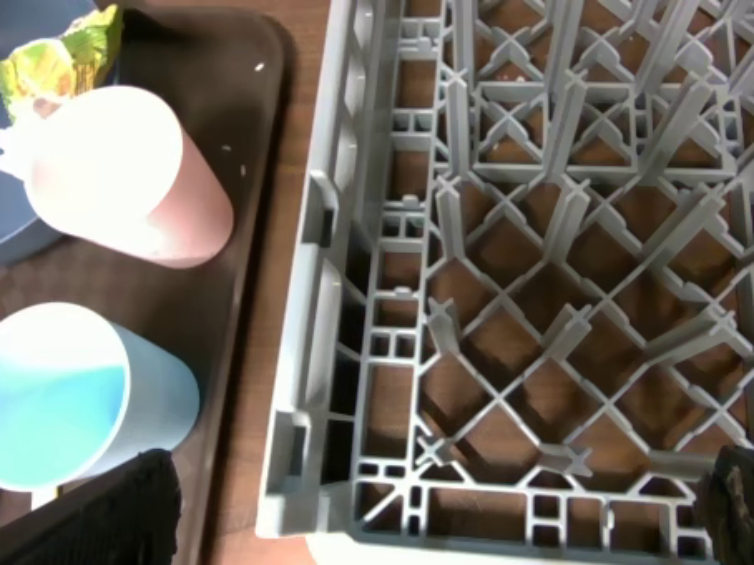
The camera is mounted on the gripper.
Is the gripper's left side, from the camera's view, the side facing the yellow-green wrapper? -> yes
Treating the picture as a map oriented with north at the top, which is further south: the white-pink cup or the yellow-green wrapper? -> the white-pink cup
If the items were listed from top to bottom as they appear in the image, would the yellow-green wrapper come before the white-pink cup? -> yes
